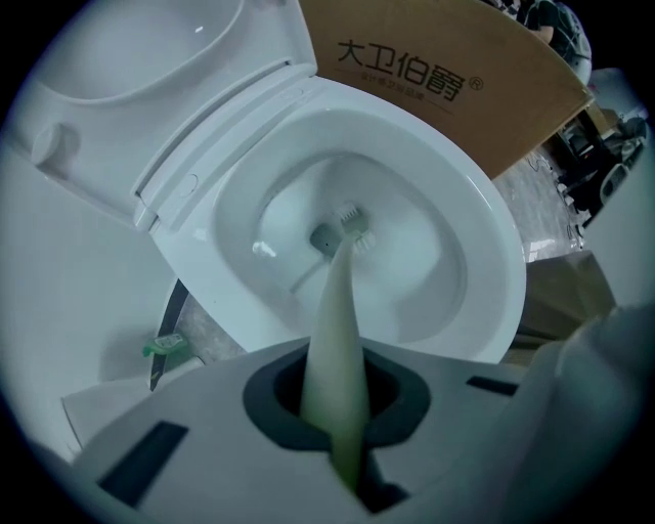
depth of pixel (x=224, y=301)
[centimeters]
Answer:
roughly 12.5 cm
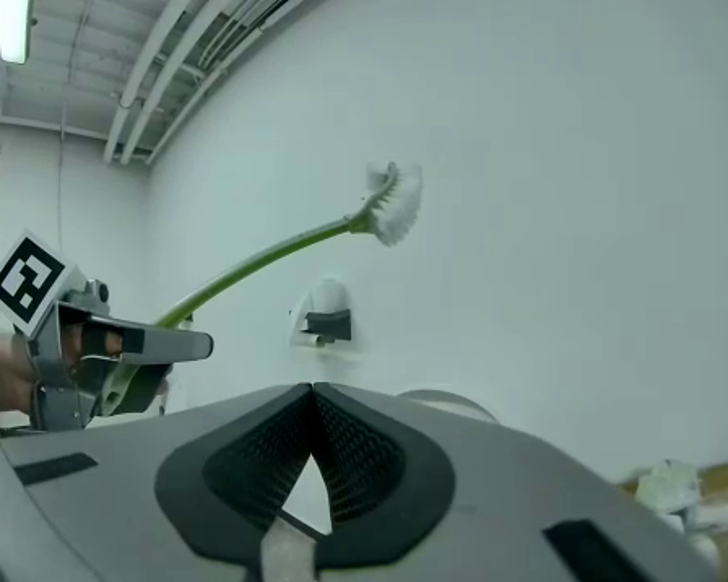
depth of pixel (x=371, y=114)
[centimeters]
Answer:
roughly 62.5 cm
